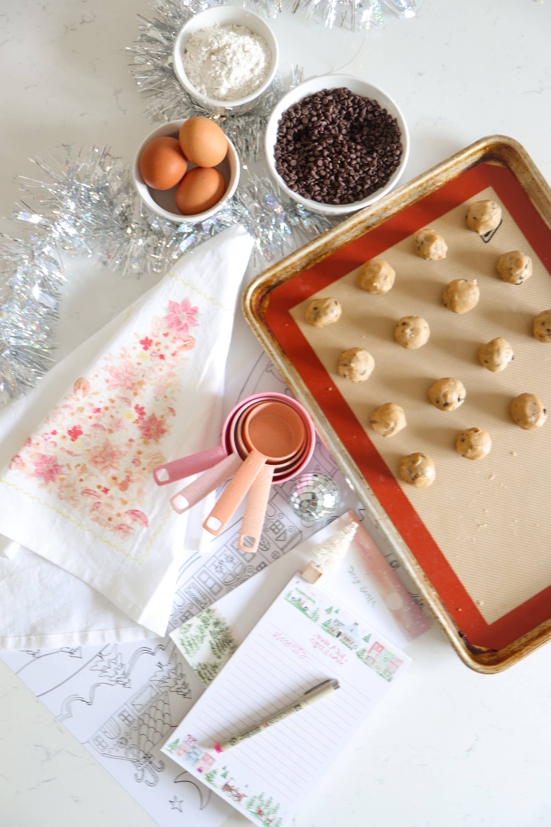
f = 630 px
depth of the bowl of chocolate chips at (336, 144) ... 63 cm
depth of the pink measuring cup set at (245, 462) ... 59 cm
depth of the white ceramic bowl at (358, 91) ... 64 cm
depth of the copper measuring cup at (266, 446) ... 64 cm
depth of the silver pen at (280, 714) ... 64 cm
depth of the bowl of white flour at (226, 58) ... 61 cm
